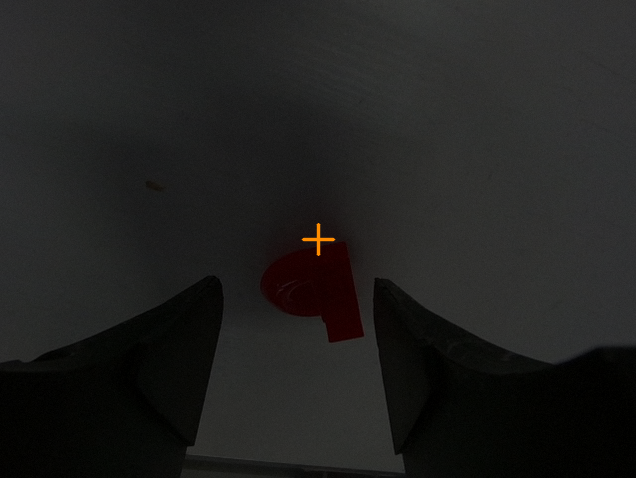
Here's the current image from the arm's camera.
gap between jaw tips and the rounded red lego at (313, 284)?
8 mm
